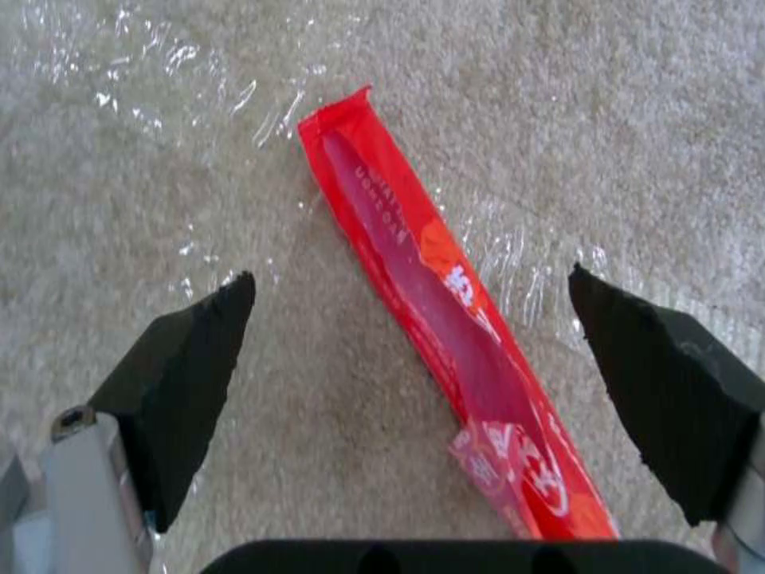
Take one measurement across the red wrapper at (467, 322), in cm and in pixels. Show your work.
Actual size ≈ 3.6 cm
Edges: (417, 349), (497, 307)
Size in pixels = √((497 − 417)² + (349 − 307)²) = 90 px
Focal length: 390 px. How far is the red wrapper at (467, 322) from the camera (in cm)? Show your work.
Distance = focal length × actual size ÷ size in pixels = 390 × 3.6 ÷ 90 = 15.6 cm
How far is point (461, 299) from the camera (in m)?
0.150
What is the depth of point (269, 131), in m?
0.176
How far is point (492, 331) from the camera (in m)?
0.152
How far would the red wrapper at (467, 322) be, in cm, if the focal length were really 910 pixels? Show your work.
Distance = focal length × actual size ÷ size in pixels = 910 × 3.6 ÷ 90 = 36.4 cm
